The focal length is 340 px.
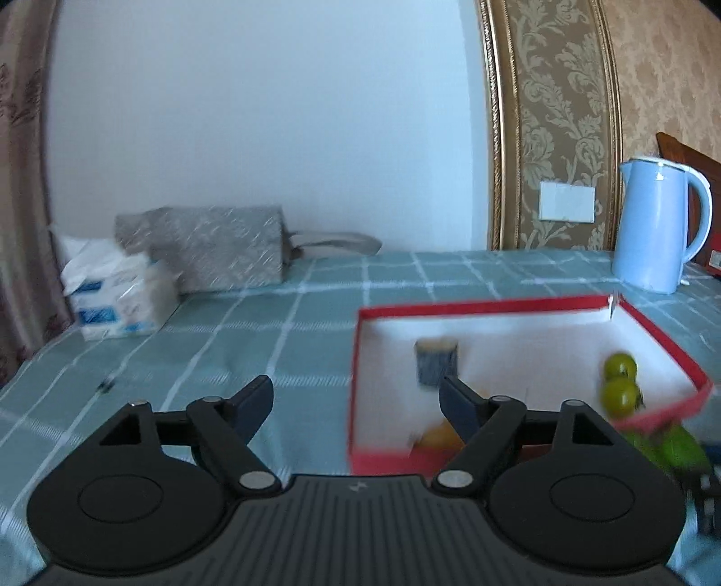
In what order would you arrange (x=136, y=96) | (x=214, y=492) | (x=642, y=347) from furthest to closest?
(x=136, y=96) > (x=642, y=347) > (x=214, y=492)

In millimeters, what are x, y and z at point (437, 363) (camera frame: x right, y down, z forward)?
(62, 49, 253)

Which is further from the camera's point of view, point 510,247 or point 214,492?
point 510,247

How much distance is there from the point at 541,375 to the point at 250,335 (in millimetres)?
302

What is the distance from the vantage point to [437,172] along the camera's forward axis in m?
0.73

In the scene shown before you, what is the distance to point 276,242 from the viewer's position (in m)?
0.49

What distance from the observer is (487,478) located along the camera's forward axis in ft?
0.20

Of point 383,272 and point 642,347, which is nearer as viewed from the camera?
point 642,347

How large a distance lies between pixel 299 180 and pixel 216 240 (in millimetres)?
328

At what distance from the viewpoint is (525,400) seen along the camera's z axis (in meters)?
0.24

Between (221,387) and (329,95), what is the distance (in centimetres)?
66.0

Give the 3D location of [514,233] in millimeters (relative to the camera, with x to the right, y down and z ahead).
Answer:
(349, -147, 685)

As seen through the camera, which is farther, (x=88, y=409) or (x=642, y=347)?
(x=642, y=347)

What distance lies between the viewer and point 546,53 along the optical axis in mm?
530

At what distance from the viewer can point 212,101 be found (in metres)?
0.64

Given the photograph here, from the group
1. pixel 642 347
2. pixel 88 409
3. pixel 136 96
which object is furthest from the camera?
pixel 136 96

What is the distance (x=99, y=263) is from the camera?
0.34m

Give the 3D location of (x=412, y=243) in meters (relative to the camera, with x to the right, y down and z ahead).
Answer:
(0.132, -0.134, 0.791)

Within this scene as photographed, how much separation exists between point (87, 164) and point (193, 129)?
0.37m

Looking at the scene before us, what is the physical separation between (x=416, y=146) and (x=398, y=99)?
119 mm

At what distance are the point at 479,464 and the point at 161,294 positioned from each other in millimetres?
435

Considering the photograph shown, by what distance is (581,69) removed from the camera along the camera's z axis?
1.762 ft

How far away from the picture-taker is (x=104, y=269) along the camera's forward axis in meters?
0.34
